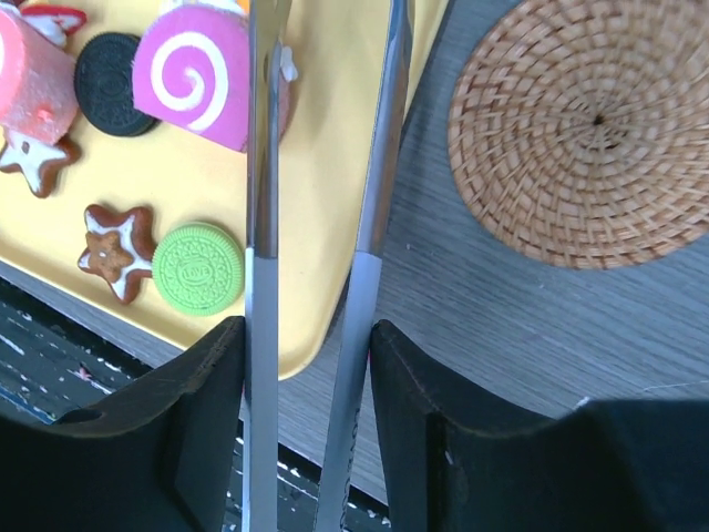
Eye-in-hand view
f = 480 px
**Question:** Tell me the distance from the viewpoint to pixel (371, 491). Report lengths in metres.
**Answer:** ~0.24 metres

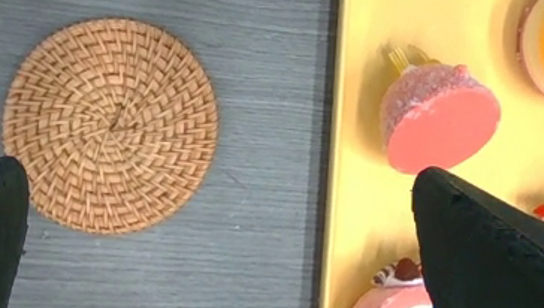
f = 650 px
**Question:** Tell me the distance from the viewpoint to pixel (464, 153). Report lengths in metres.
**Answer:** ~0.31 metres

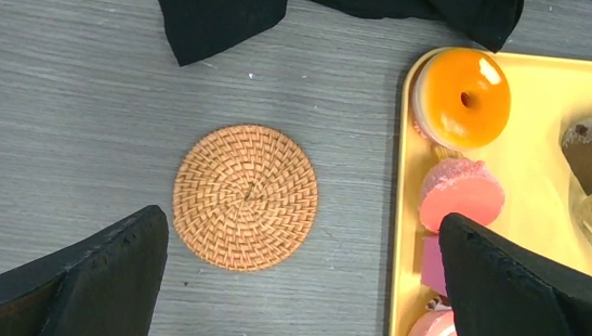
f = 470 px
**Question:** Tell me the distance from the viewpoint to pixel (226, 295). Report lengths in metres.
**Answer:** ~0.32 metres

